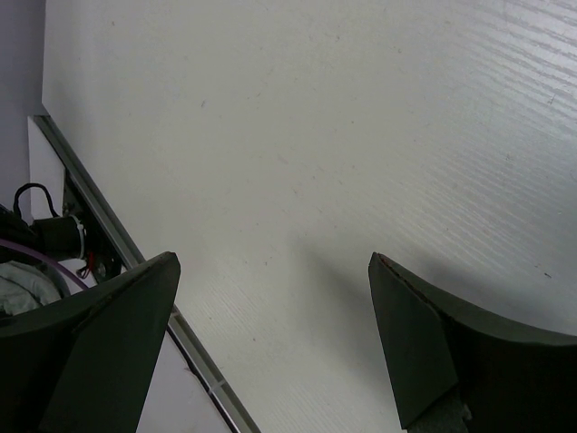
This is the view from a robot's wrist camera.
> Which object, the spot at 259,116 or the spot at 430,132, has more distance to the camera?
The spot at 259,116
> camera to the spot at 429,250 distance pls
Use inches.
7.2 inches
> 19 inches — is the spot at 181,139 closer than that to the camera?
Yes
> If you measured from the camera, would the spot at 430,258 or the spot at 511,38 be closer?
The spot at 511,38
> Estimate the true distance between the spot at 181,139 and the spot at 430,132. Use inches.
9.1 inches
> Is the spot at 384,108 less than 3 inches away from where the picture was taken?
No
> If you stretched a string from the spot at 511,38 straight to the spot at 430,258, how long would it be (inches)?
4.1 inches
